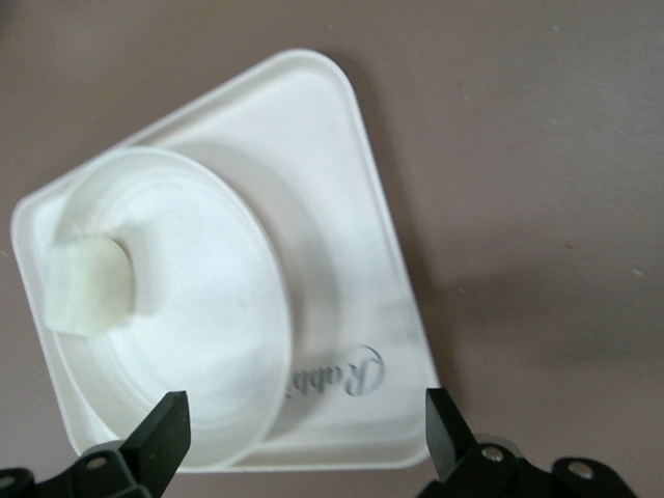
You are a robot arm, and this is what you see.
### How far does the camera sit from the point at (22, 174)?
The depth at the point at (22, 174) is 32.2 centimeters.

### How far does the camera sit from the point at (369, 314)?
The depth at the point at (369, 314) is 21.0 centimeters.

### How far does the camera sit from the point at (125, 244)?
The depth at the point at (125, 244) is 27.3 centimeters.

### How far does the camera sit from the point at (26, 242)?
The depth at the point at (26, 242) is 32.2 centimeters.

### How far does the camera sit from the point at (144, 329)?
The depth at the point at (144, 329) is 27.9 centimeters.

